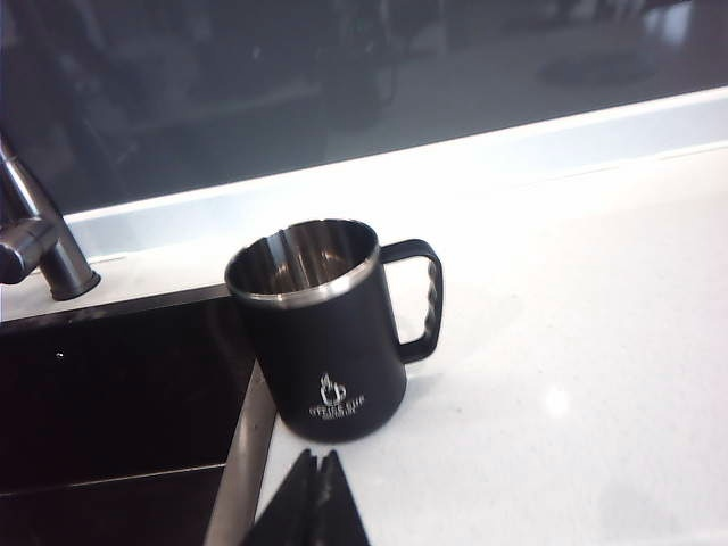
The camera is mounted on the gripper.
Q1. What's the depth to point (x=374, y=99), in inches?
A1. 20.5 inches.

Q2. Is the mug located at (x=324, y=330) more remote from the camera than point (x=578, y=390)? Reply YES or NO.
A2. NO.

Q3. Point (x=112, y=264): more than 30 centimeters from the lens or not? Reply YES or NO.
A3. YES.

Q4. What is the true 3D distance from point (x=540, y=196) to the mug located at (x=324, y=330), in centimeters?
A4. Somewhere around 34.9 centimeters.

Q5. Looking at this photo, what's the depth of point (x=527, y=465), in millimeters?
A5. 267 millimeters from the camera.

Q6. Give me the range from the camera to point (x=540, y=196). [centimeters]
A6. 52.4 centimeters, roughly.

